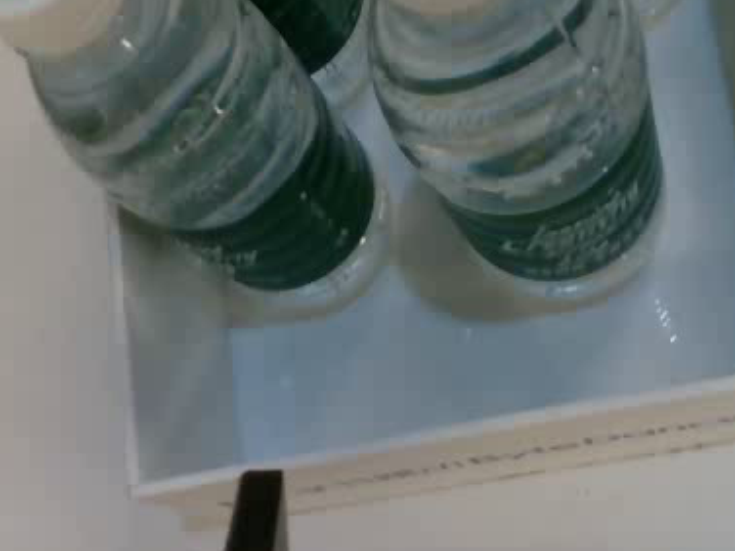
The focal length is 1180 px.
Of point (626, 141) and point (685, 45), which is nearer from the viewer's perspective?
point (626, 141)

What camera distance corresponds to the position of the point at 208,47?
26.5cm

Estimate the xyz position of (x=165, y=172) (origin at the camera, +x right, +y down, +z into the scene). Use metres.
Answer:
(-0.048, -0.024, 0.277)

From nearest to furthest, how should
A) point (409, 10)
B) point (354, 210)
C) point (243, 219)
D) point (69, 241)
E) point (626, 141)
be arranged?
point (409, 10), point (626, 141), point (243, 219), point (354, 210), point (69, 241)

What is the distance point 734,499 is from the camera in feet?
1.139

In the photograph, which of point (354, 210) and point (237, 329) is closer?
point (354, 210)

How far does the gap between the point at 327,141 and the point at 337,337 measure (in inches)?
3.78

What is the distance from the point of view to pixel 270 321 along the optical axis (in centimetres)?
40.6

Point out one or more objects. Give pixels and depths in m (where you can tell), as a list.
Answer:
- box (483, 450): 0.323 m
- water bottles (513, 81)

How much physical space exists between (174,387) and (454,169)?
5.24 inches

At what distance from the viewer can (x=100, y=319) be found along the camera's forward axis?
0.428m

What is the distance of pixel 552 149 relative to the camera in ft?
0.841

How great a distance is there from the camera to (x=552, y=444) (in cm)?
32.6

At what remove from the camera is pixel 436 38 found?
224 millimetres

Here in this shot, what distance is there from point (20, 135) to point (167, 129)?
8.49 inches

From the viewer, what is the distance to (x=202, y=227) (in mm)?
305

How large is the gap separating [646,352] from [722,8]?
0.371 feet

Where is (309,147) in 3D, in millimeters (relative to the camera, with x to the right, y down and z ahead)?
(-15, -33, 307)
